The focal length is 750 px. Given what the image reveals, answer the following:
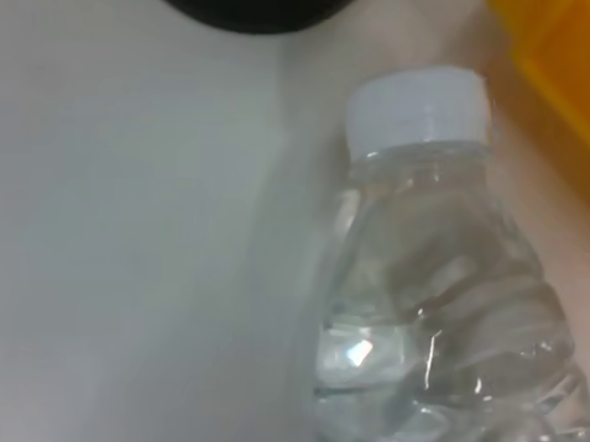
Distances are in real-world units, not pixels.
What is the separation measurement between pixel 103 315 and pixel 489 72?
12.5 centimetres

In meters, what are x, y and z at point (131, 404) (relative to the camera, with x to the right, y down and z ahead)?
(-0.041, 0.046, 0.186)

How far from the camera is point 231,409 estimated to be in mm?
189

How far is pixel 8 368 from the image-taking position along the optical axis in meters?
0.183

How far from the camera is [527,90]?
0.214 metres

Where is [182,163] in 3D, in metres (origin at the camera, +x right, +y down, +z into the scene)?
(-0.030, -0.015, 0.198)

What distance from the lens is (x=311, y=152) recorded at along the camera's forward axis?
203 mm

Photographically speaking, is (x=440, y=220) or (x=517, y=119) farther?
(x=517, y=119)

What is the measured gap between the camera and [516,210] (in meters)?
0.208

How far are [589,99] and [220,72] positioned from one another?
3.62 inches

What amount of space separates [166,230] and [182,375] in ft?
0.124

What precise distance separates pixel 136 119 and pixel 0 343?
67 millimetres

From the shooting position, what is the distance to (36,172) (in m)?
0.192

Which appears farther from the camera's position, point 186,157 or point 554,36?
point 186,157

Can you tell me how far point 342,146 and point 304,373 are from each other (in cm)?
6.2

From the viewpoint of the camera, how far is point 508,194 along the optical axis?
0.686 ft

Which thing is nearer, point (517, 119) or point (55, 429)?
point (55, 429)

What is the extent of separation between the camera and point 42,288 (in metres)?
0.187

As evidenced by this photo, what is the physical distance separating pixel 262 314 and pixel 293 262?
0.016 m

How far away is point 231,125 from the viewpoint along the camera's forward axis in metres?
0.201

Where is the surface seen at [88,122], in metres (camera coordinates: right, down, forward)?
(-0.054, -0.026, 0.196)
